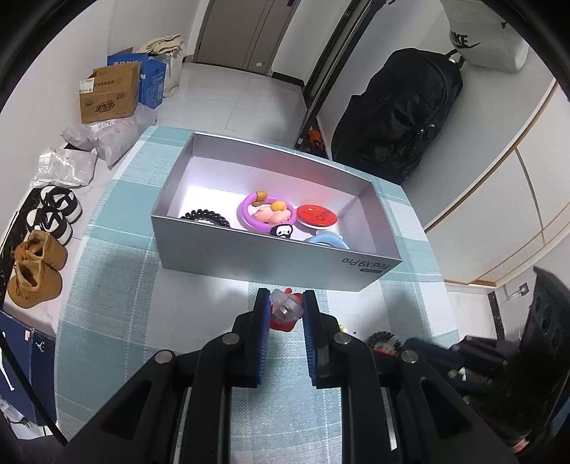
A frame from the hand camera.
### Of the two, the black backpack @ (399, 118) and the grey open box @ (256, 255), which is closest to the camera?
The grey open box

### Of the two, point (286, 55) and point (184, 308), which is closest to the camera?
Point (184, 308)

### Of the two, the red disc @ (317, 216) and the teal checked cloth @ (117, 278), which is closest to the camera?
The teal checked cloth

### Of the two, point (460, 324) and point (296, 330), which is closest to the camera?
Point (296, 330)

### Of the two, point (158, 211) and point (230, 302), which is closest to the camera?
Point (158, 211)

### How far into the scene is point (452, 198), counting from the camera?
0.375 m

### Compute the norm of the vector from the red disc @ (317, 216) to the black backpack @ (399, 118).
0.368 m

